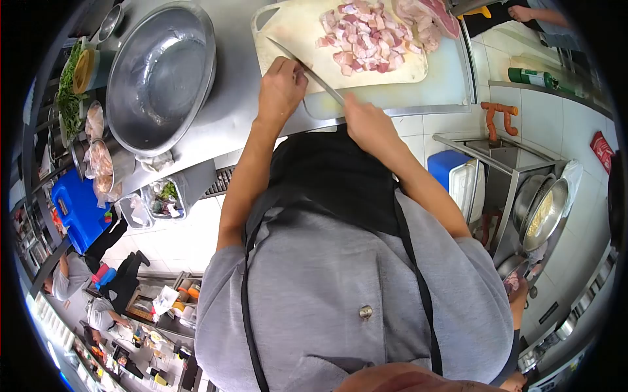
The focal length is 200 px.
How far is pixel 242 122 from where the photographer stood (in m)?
0.41

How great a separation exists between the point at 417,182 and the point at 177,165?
58.9cm

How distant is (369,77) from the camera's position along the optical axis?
34.0cm

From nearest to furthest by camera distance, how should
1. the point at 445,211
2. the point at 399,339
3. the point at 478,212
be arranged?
the point at 399,339
the point at 445,211
the point at 478,212

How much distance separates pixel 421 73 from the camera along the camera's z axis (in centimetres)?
32.5

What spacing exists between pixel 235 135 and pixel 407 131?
3.856ft

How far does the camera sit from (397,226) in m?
0.20

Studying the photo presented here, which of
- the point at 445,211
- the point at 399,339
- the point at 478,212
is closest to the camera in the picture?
the point at 399,339

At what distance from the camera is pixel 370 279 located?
0.525 feet

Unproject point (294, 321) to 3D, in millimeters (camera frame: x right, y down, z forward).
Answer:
(-22, 110, 159)

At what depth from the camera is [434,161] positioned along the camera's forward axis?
1303 millimetres

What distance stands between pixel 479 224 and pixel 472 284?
6.114ft

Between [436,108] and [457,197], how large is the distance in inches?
36.27

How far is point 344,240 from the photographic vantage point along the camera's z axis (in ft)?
0.65

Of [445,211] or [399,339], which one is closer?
[399,339]

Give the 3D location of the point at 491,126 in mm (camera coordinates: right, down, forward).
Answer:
(1375, -594, 1059)

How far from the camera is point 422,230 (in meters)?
0.21

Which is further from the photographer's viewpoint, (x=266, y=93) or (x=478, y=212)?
(x=478, y=212)

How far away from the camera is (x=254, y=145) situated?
31.9 centimetres

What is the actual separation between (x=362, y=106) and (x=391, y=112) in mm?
137

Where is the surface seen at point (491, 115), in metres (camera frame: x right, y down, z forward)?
(1.356, -0.669, 1.012)

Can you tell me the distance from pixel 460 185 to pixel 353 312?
4.026ft
